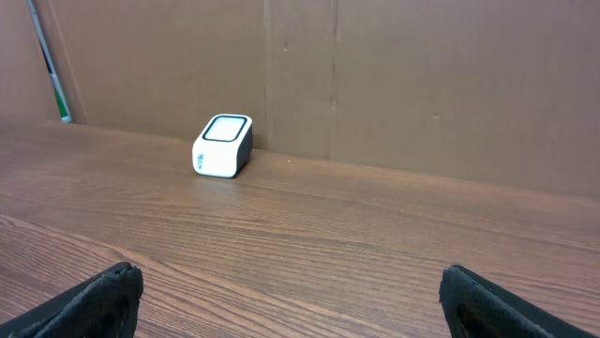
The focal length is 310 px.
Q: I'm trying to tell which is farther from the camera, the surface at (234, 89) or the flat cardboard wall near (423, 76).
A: The surface at (234, 89)
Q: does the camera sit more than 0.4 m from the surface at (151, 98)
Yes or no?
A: Yes
